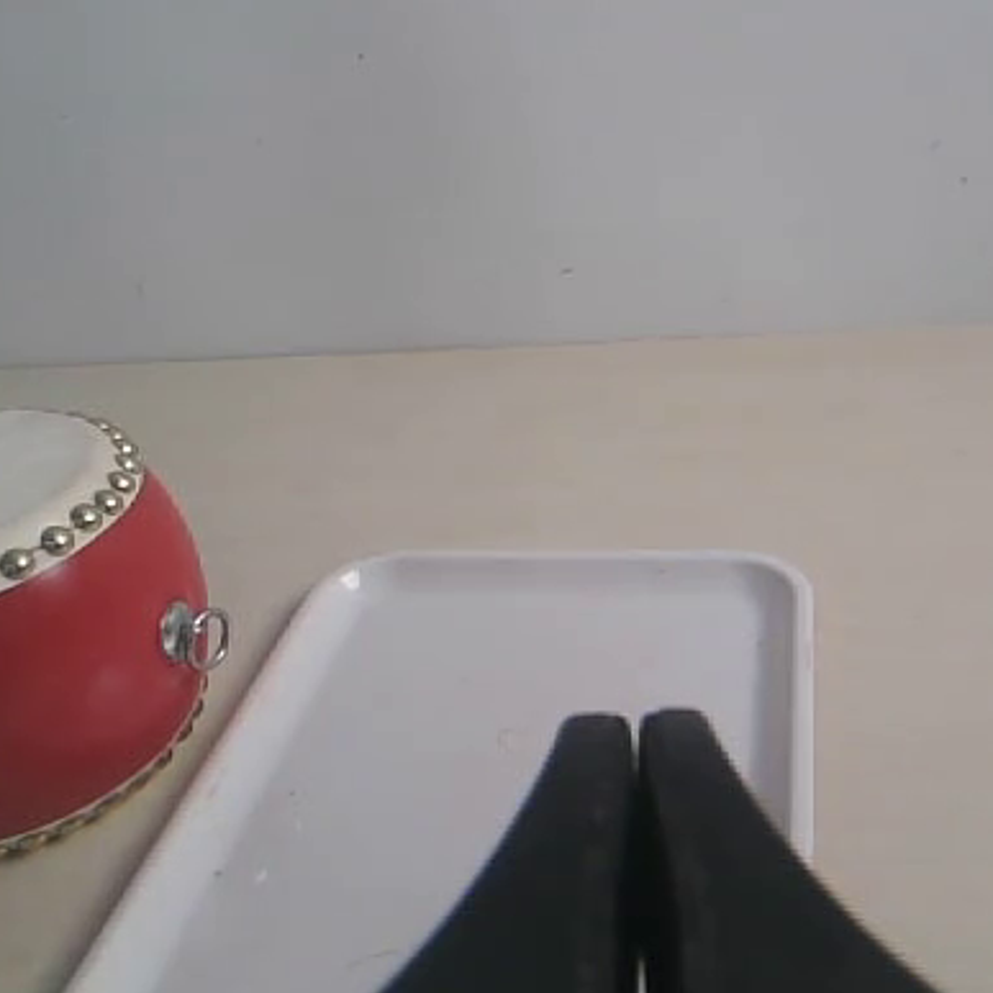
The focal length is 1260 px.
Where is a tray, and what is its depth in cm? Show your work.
Position in the image: (442, 735)
Endpoints: (105, 922), (812, 605)
Size in pixels = sqrt((812 - 105)**2 + (922 - 605)**2) = 775 px
True size ~ 24.7 cm
Distance from the camera = focal length * true size / size in pixels = 1260 * 24.7 / 775 = 40.2 cm
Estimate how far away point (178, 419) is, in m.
0.65
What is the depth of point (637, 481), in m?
0.56
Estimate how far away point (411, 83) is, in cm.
61.6
